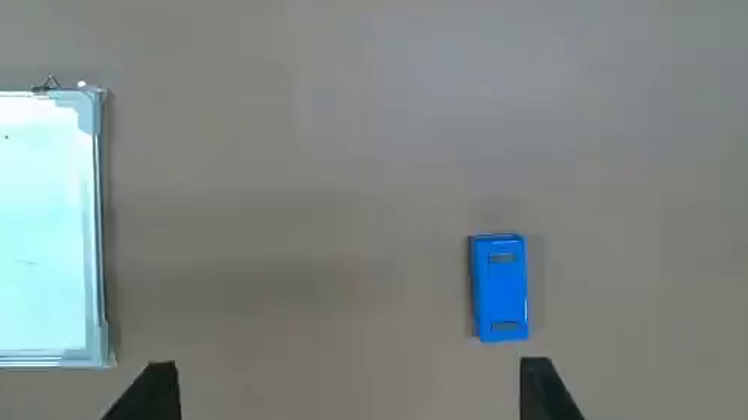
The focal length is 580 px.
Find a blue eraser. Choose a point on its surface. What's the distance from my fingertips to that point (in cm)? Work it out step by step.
Where the fingertips would meet: at (354, 362), depth ≈ 15.6 cm
Blue eraser: at (498, 257), depth ≈ 59.7 cm
Ahead = object depth − fingertip depth = 59.7 − 15.6 = 44.1 cm
Right of the fingertips ≈ 12.4 cm
Down from the fingertips ≈ 4.7 cm
Total distance = √(ahead² + right² + down²) = √(44.1² + 12.4² + 4.7²) = 46.1 cm
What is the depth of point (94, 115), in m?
0.602
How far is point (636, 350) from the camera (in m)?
0.638
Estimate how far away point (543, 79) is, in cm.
61.9
